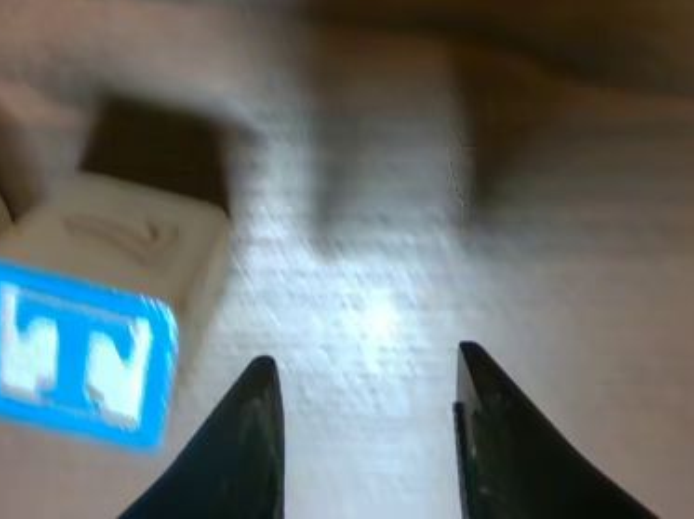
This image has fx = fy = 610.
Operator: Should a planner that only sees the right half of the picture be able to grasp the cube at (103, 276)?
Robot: no
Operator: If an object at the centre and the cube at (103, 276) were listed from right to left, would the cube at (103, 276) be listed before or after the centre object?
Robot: after
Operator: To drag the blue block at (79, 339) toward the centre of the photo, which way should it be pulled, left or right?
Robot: right
